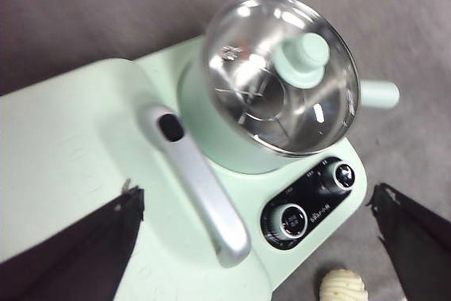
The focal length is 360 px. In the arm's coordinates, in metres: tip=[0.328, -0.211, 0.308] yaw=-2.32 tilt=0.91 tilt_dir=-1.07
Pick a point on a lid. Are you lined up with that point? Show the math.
Lid: at (281, 71)
Going straight down, the gripper lands at: (167, 258)
Offset right in the picture: about 0.064 m
Offset up in the picture: about 0.137 m
Picture right, in the arm's axes = (cos(yaw), sin(yaw)) = (cos(-2.32), sin(-2.32)) = (-0.681, -0.732)
Picture up, in the arm's axes = (-sin(yaw), cos(yaw)) = (0.732, -0.681)
Move = offset right * picture right + offset up * picture up = 0.064 * (-0.681, -0.732) + 0.137 * (0.732, -0.681) = (0.057, -0.140) m
Goal = tip + move = (0.328, -0.211) + (0.057, -0.140) = (0.385, -0.351) m
Length of the move = sqrt(0.057^2 + (-0.140)^2) = 0.151 m
Lined up (within 0.02 m)? 0.151 >= 0.02, so no
